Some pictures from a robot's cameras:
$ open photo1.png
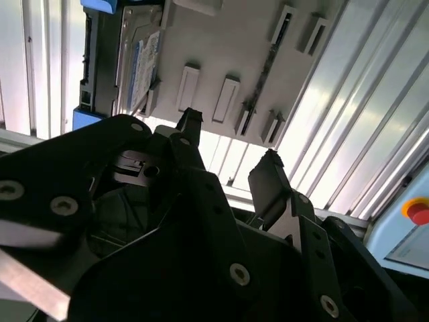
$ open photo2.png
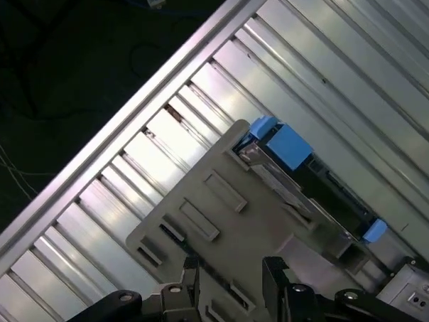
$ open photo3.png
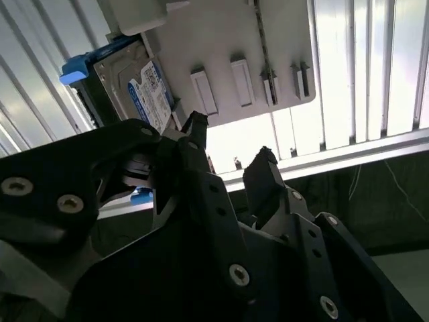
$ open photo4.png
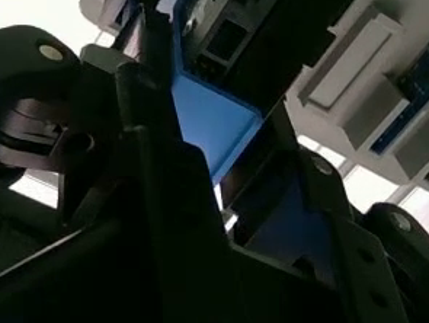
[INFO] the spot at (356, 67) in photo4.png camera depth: 280mm.
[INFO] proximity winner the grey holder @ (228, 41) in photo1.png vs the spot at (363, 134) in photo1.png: The grey holder @ (228, 41) in photo1.png.
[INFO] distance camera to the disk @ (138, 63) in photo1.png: 203mm.
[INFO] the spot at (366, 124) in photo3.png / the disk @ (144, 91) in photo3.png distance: 286mm.
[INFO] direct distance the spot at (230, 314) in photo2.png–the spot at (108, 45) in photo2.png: 1170mm.
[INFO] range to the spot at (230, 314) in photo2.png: 334mm.
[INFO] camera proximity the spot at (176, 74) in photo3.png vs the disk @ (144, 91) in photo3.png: The disk @ (144, 91) in photo3.png.
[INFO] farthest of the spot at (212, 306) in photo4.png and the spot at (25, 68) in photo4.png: The spot at (25, 68) in photo4.png.
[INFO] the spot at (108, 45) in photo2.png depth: 1174mm.
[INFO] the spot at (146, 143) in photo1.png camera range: 109mm.
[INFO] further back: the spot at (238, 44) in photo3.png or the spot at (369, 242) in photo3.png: The spot at (369, 242) in photo3.png.
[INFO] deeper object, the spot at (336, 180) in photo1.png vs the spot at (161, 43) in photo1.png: The spot at (336, 180) in photo1.png.
